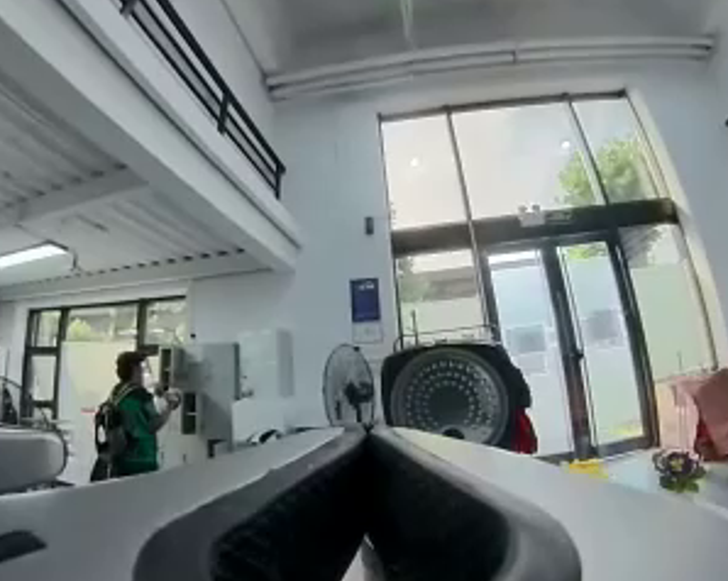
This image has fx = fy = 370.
Prompt: What is the depth value of the surface at <582, 150>? Round it.
Response: approximately 3.9 meters

Prompt: What is the depth value of the surface at <546, 47>? Round it.
Response: approximately 3.6 meters

Prompt: What is the depth value of the surface at <431, 323>? Round it.
Response: approximately 3.8 meters

Prompt: What is the depth value of the surface at <228, 206>? Round it.
Response: approximately 2.6 meters

Prompt: What is the depth value of the surface at <86, 367>? Round it.
Response: approximately 4.5 meters

Prompt: What is the depth value of the surface at <597, 35>? Round it.
Response: approximately 3.7 meters

Prompt: 2 meters — is the surface at <238, 162> closer than that to the camera? Write 1 for yes and 0 for no.
Response: 0

